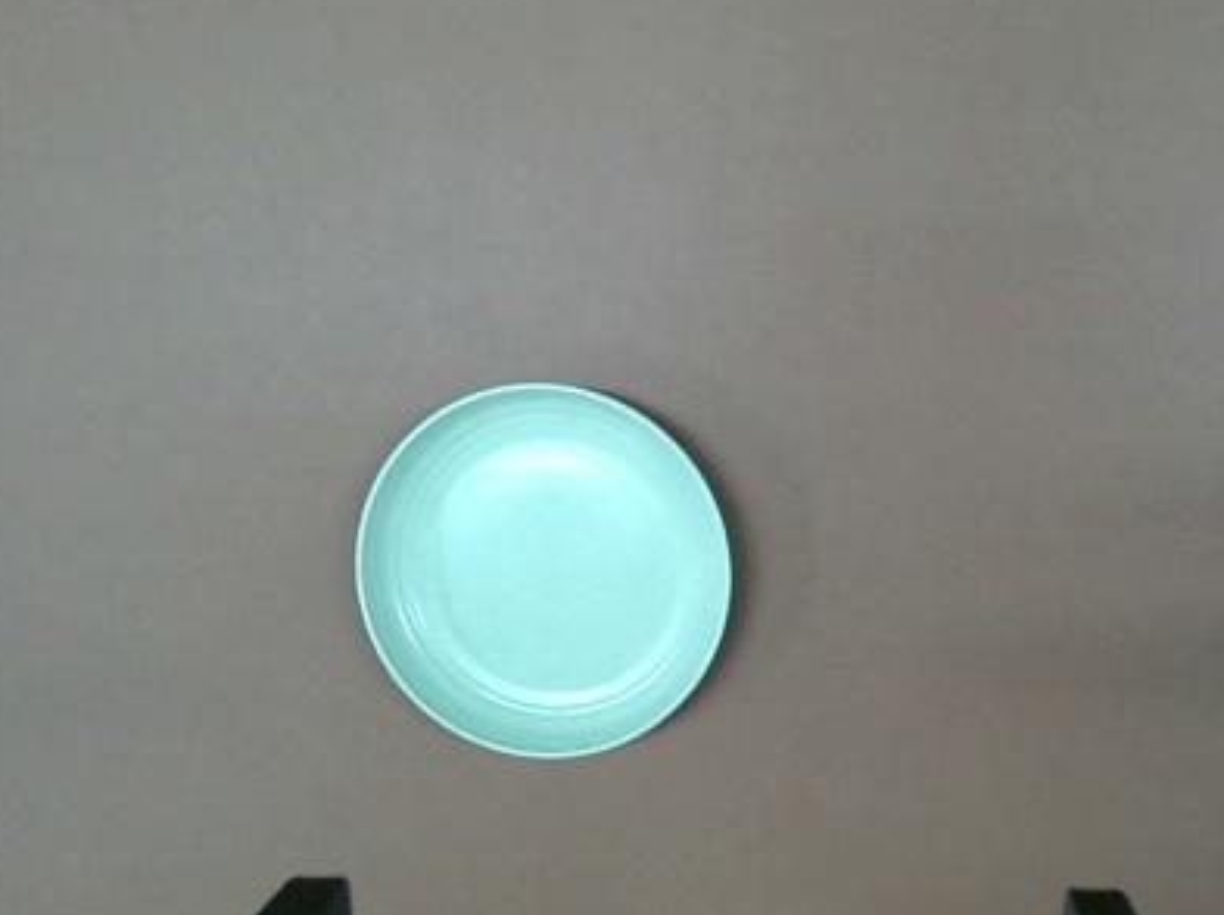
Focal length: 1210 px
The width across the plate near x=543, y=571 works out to 19.8 centimetres.
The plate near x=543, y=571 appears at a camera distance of 65.3 centimetres.
